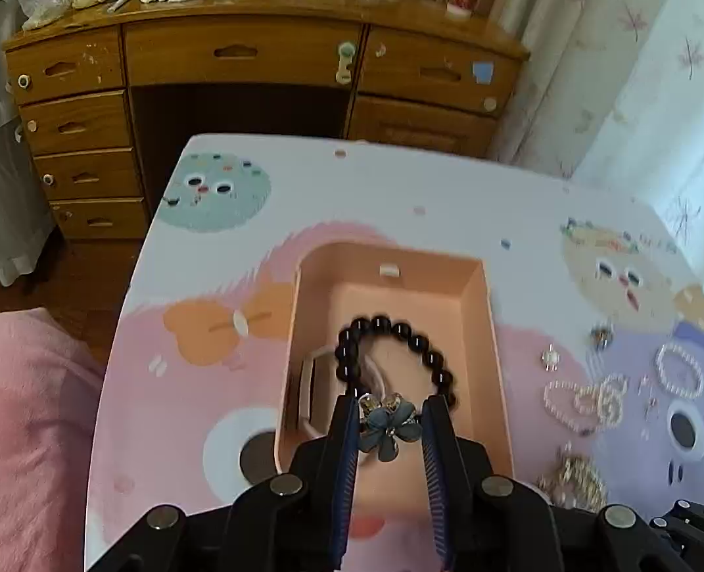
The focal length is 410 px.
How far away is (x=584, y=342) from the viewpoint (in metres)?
0.313

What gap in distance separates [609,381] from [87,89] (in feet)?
3.415

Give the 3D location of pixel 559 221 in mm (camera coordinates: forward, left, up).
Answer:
(418, -236, 77)

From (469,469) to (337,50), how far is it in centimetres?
79.4

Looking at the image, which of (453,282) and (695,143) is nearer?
(453,282)

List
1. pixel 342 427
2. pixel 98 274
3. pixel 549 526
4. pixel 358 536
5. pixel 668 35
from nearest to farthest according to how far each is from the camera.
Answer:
pixel 549 526, pixel 342 427, pixel 358 536, pixel 668 35, pixel 98 274

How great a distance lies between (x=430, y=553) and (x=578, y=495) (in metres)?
0.119

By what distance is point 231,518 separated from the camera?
0.211ft

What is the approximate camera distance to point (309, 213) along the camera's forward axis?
360 millimetres

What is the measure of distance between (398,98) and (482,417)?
735 millimetres

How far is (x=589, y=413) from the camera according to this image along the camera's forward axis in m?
0.268

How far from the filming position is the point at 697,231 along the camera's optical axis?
1.365ft

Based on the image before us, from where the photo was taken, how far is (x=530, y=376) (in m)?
0.285

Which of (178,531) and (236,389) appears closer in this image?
(178,531)

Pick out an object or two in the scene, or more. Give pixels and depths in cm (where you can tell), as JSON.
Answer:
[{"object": "wooden dresser", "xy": [255, 58], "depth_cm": 69.8}, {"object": "brooch", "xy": [549, 356], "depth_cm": 29.6}, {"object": "black bead bracelet", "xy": [419, 344]}, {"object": "small blue flower clip", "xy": [386, 434], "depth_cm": 12.6}, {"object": "pink tray", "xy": [485, 334], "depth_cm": 25.8}, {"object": "pearl bracelet", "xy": [680, 369]}]

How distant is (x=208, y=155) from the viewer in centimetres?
39.7

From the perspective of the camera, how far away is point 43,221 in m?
0.980

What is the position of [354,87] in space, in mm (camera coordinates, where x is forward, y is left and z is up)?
(767, 1, 412)
